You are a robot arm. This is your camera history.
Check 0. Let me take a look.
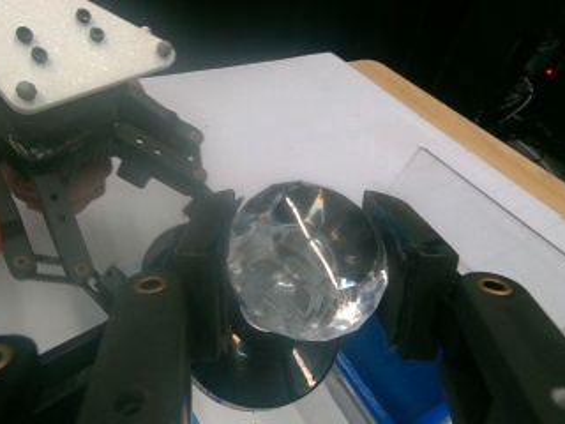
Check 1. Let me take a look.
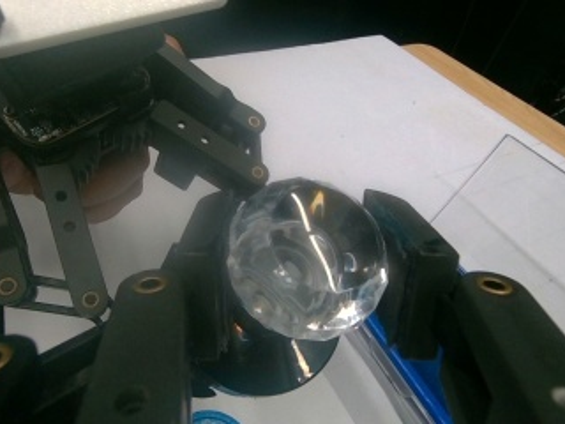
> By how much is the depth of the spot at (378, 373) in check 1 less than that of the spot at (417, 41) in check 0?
116.1 cm
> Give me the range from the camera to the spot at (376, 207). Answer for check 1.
~9.8 cm
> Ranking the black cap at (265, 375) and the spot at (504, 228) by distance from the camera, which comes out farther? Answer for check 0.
the spot at (504, 228)
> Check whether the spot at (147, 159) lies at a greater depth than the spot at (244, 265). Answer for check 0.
yes
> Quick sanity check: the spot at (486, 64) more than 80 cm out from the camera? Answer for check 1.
yes
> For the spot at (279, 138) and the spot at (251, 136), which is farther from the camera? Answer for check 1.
the spot at (279, 138)
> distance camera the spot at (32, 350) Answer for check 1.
~5.7 cm
